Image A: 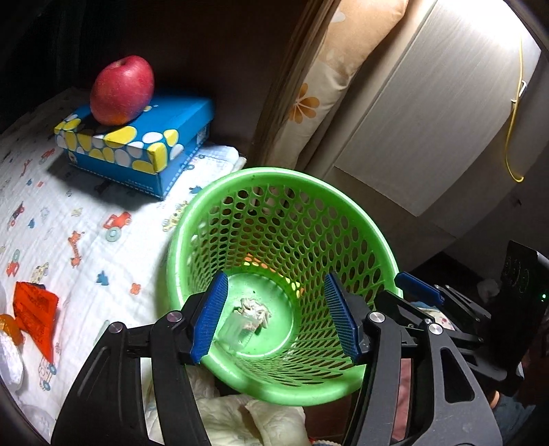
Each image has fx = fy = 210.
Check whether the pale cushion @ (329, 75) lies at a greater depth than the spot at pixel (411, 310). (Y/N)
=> Y
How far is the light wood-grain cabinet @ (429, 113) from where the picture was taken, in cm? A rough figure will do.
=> Looks like 37 cm.
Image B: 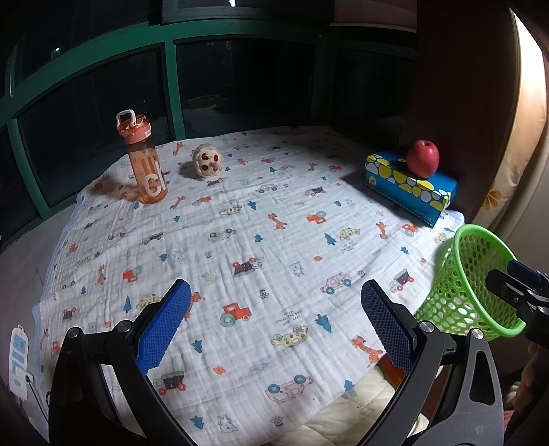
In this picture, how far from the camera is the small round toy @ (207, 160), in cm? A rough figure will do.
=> It's about 50 cm away.
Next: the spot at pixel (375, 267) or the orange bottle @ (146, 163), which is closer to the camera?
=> The spot at pixel (375, 267) is closer.
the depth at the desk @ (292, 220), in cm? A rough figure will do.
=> Looks like 41 cm.
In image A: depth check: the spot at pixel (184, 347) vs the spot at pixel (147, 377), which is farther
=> The spot at pixel (147, 377), I'd say.
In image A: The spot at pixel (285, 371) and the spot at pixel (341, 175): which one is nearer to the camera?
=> The spot at pixel (285, 371) is closer.
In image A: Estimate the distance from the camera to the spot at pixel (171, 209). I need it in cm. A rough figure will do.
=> Around 24 cm.
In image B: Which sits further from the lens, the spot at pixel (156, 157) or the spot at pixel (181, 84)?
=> The spot at pixel (181, 84), it's more distant.
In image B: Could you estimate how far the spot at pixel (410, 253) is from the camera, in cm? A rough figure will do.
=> About 33 cm.
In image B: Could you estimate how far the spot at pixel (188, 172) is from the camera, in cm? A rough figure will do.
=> About 56 cm.
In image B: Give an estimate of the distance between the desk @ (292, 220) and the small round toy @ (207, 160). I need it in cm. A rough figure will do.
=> About 27 cm, straight-line.
